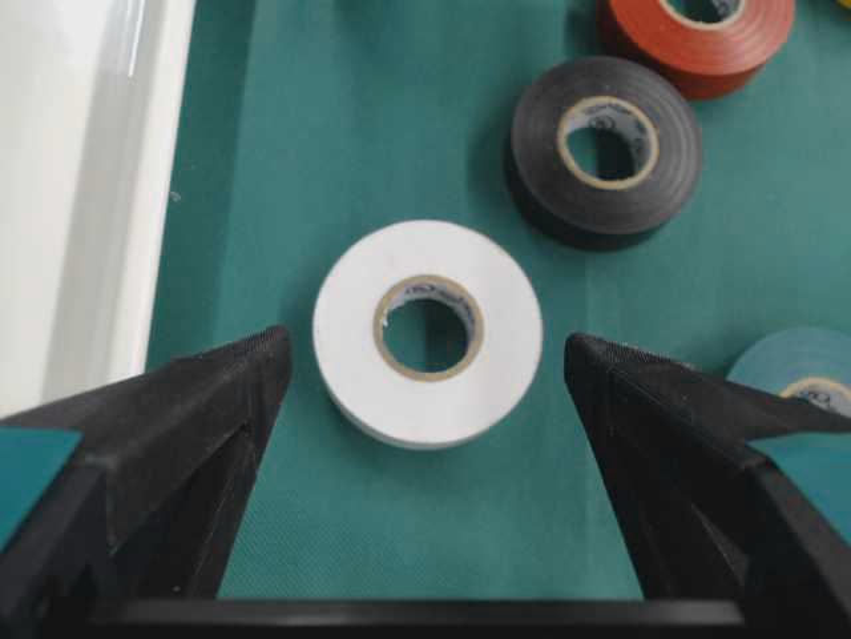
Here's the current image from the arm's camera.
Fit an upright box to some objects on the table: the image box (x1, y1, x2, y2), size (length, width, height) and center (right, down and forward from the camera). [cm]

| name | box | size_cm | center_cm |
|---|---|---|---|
| black tape roll | [507, 56, 702, 250] | [7.0, 6.6, 1.9] | [6.3, -5.9, 30.9] |

